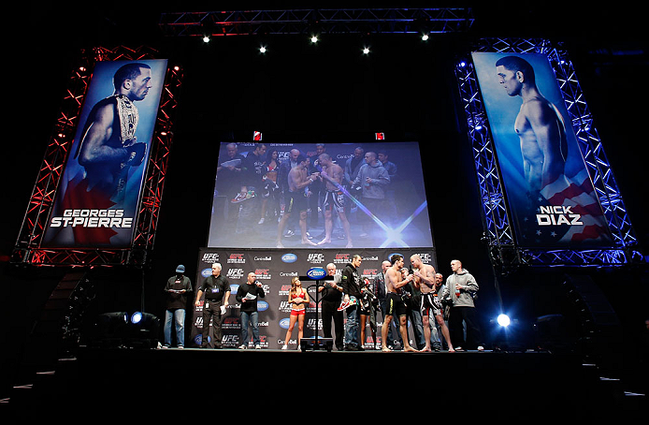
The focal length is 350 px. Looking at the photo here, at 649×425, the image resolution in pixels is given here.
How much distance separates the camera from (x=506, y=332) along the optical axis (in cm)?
832

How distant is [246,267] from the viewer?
10.5m

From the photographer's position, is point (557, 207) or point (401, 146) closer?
point (557, 207)

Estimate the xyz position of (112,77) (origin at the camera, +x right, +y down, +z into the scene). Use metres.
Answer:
(-6.86, -4.37, 11.20)

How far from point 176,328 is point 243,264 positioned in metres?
2.74

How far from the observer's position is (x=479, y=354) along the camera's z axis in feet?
16.5

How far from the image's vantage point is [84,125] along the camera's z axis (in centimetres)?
1041

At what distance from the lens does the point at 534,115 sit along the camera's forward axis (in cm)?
1063

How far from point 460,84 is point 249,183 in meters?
7.84

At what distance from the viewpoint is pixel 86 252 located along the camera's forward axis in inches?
355

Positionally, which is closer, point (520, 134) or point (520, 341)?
point (520, 341)

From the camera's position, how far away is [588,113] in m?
10.5

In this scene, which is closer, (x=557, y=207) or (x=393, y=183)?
(x=557, y=207)

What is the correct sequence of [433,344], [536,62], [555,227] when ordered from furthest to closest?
1. [536,62]
2. [555,227]
3. [433,344]

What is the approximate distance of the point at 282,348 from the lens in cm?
941

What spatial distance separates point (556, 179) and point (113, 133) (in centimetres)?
1301

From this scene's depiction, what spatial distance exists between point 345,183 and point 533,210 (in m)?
5.51

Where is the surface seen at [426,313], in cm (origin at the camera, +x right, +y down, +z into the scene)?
(203, 199, 685)

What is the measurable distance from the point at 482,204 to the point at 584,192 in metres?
2.67

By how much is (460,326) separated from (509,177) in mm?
4492

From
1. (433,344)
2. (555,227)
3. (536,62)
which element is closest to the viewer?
(433,344)

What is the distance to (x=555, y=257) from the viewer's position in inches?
360

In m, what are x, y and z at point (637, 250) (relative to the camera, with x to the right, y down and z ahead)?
(7.97, 0.96, 8.81)
